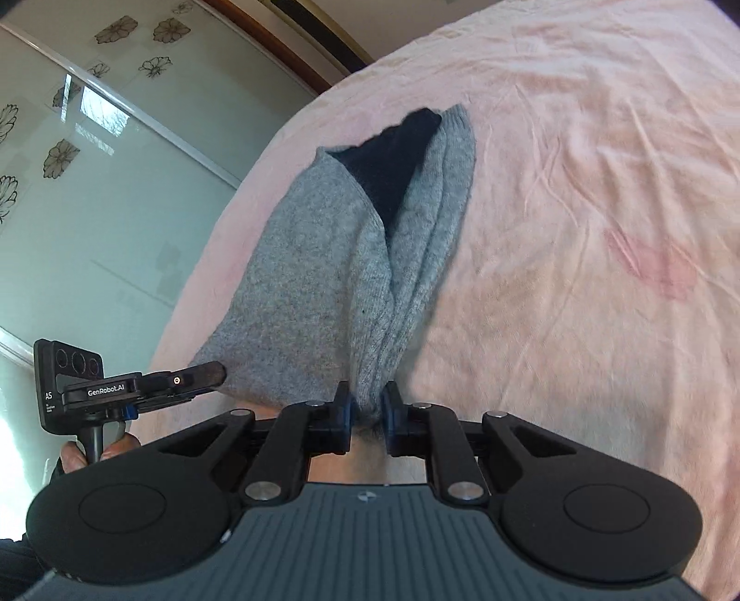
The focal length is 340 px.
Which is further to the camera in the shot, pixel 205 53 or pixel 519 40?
pixel 205 53

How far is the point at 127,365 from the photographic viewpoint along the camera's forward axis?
2.435ft

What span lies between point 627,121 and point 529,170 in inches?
3.19

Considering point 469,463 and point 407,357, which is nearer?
point 469,463

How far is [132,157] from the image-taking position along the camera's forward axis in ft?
2.52

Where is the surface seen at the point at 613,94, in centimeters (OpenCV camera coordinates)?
(17.4, -15.2, 15.9)

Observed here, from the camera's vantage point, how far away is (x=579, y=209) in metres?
0.16

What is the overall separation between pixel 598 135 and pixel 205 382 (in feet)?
1.04

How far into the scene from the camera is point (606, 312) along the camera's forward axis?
0.13 m

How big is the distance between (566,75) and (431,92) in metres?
0.18

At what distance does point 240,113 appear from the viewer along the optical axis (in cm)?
109.3

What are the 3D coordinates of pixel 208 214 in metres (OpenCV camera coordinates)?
(-0.487, -0.292, 0.953)

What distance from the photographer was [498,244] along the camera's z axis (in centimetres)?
18.6

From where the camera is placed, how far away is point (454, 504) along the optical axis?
55 millimetres

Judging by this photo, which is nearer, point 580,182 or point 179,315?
point 580,182

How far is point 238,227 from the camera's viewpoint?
1.837 feet

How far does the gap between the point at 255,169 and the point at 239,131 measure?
52.9cm
